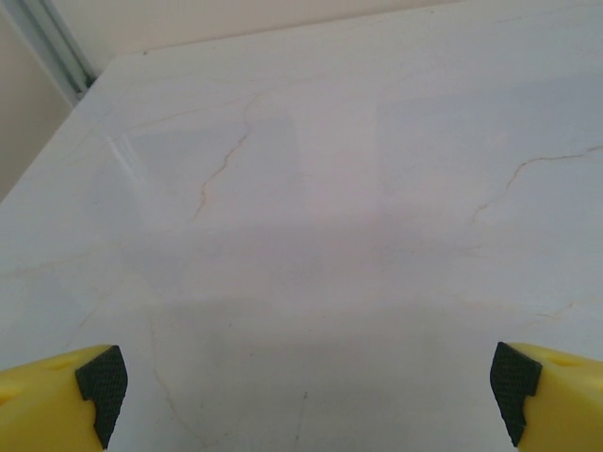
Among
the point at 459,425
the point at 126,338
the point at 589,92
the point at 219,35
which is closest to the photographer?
the point at 459,425

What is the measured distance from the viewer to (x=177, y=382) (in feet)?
0.600

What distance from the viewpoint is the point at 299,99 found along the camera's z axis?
34.4 centimetres

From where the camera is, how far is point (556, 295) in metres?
0.181

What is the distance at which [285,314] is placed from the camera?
0.198 m

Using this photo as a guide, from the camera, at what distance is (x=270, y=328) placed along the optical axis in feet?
0.638

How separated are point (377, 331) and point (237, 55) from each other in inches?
14.63

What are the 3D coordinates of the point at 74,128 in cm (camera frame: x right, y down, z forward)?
(-23.3, -10.0, 37.7)

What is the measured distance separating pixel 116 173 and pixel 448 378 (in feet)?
0.949

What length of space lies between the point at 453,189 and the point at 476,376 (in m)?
0.119

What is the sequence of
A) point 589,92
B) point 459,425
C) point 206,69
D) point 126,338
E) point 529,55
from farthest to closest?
point 206,69 → point 529,55 → point 589,92 → point 126,338 → point 459,425

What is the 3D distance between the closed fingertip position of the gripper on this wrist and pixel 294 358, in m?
0.093

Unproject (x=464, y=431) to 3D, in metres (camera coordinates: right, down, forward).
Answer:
(0.066, 0.084, 0.150)

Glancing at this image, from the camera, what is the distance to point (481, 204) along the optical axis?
0.742 feet

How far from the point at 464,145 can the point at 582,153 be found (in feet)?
0.238

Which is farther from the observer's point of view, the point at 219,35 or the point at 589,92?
the point at 219,35

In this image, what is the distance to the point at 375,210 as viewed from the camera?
23.7 cm

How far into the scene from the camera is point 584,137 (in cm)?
25.1

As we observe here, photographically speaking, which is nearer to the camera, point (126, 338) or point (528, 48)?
point (126, 338)

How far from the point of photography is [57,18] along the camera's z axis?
0.451 metres

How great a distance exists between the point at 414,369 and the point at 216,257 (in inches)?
5.17

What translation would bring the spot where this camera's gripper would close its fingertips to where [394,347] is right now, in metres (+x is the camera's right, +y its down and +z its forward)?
(0.043, 0.024, 0.084)

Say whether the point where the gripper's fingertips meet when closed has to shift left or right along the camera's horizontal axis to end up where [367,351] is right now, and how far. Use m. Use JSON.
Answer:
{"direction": "right", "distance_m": 0.030}

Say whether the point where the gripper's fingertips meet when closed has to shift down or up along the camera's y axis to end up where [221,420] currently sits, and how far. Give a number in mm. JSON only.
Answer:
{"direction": "down", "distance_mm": 54}

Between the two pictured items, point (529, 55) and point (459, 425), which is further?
point (529, 55)

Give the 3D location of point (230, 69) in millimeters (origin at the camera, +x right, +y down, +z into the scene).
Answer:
(-80, -174, 411)

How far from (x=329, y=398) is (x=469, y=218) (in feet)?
0.433
